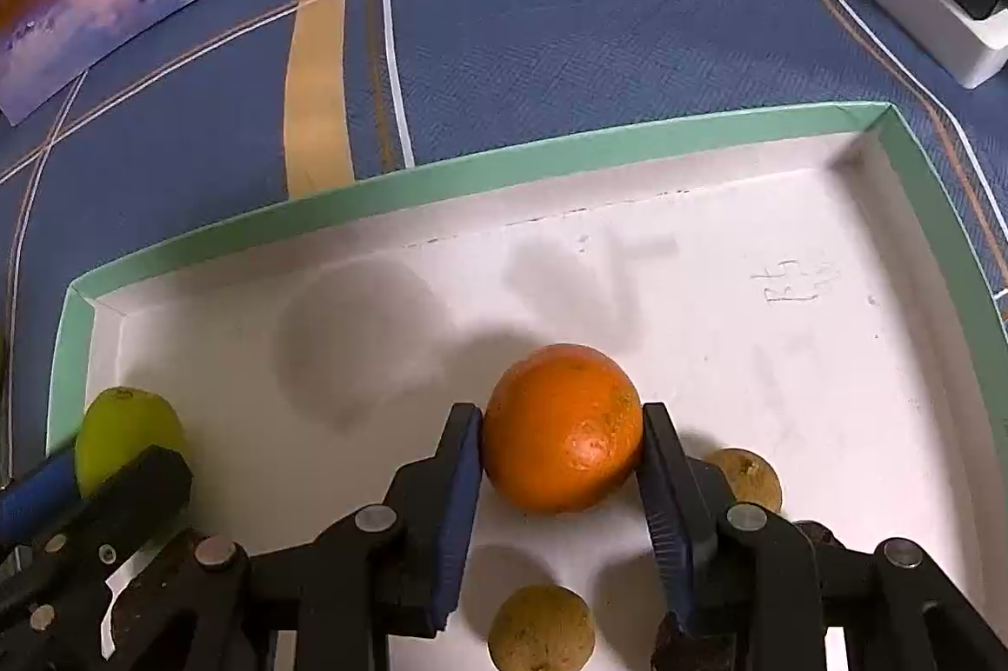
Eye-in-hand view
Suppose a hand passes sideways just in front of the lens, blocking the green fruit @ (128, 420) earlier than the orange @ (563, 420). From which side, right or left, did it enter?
left
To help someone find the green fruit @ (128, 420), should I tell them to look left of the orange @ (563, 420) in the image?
yes
